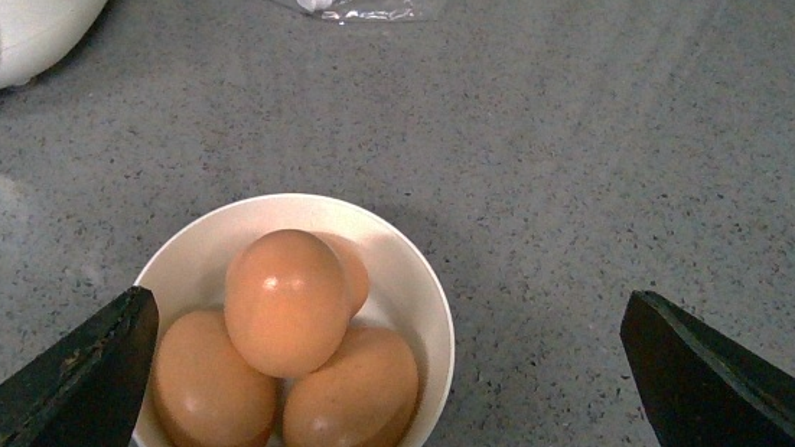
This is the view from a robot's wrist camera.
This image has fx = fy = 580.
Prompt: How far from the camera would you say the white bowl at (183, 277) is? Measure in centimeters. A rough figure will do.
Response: 23 centimeters

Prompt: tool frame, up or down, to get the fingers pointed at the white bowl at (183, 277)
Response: down

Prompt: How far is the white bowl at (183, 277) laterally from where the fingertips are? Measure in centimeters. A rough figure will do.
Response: 7 centimeters to the left

